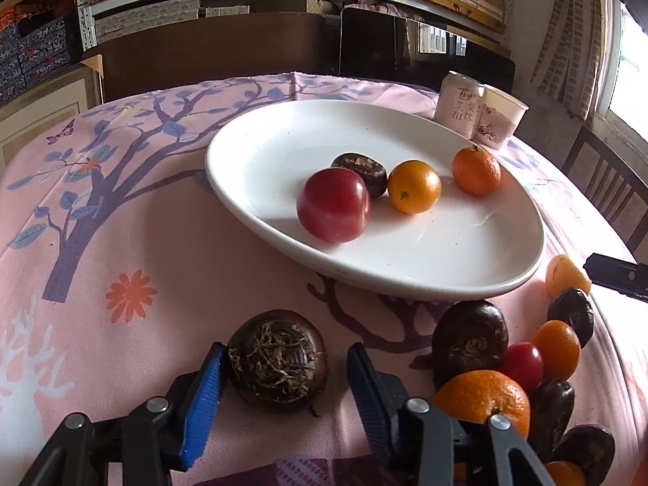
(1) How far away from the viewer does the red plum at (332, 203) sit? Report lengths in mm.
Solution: Looks like 135 millimetres.
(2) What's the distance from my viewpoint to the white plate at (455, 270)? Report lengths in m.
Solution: The depth is 0.15 metres.
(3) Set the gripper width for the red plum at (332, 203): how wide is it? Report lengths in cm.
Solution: 4 centimetres wide.
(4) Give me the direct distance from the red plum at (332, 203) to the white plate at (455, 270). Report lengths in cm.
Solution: My estimate is 9 centimetres.
